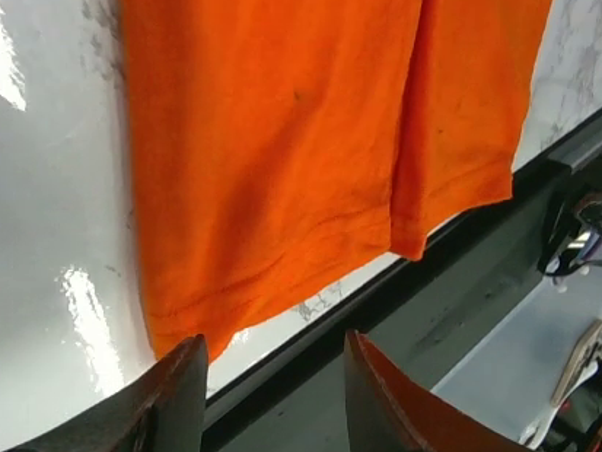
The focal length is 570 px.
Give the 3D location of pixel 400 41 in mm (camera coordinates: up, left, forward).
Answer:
(61, -33, 198)

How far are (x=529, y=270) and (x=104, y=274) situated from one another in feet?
1.23

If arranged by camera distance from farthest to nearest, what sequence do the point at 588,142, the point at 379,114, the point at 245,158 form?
the point at 588,142
the point at 379,114
the point at 245,158

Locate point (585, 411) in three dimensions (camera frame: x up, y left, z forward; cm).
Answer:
(-87.7, -133.9, 266.9)

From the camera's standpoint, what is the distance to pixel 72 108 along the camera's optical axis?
13.0 cm

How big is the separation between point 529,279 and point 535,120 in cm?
16.9

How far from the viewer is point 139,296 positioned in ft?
0.55

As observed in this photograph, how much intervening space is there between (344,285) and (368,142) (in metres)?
0.07

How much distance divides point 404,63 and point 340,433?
0.691 ft

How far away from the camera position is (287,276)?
0.675 feet

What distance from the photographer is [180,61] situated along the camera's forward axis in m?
0.14

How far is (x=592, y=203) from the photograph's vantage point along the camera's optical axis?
0.26 m

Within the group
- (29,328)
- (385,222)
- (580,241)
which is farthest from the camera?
(580,241)

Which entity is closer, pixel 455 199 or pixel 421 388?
pixel 421 388

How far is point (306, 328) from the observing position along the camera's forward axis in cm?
25.0

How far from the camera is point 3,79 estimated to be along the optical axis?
0.12 m

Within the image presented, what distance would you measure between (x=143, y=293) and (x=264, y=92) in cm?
6.8

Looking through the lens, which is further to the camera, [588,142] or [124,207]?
[588,142]

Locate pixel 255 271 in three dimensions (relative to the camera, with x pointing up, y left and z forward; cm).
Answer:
(-1.5, 1.5, 18.8)

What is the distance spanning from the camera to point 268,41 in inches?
6.31

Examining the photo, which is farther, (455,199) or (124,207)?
(455,199)

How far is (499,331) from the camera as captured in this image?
0.47 m
